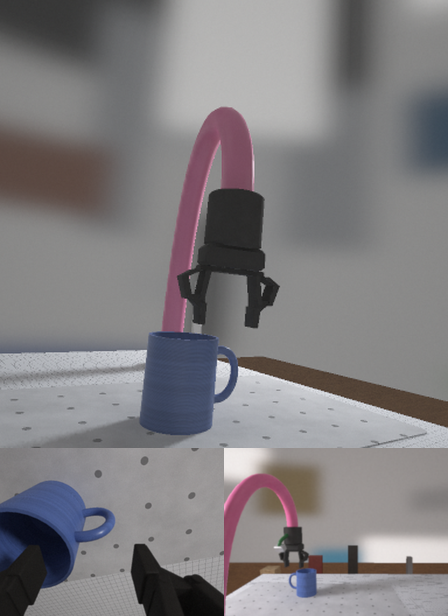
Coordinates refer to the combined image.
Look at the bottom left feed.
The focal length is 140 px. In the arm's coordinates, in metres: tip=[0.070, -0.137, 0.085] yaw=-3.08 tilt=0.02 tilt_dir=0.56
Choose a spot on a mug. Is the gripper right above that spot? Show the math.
Mug: pixel (24, 530)
Spot straight below the gripper: (90, 539)
Gap right in the image: about -0.089 m
Gap up in the image: about -0.022 m (as if seen from straight overhead; perspective puts the point's pixel above the landing spot)
Image right, in the arm's axes = (cos(yaw), sin(yaw)) = (cos(-3.08), sin(-3.08)) = (-0.998, -0.062)
Image up, in the arm's axes = (-sin(yaw), cos(yaw)) = (0.062, -0.998)
Move = gap right * image right + gap up * image up = -0.089 * (-0.998, -0.062) + (-0.022) * (0.062, -0.998) = (0.087, 0.027) m
New position = tip + move = (0.070, -0.137) + (0.087, 0.027) = (0.157, -0.110) m
Length of the move = sqrt(0.087^2 + 0.027^2) = 0.091 m
Lined up (within 0.02 m)? 0.091 >= 0.02, so no
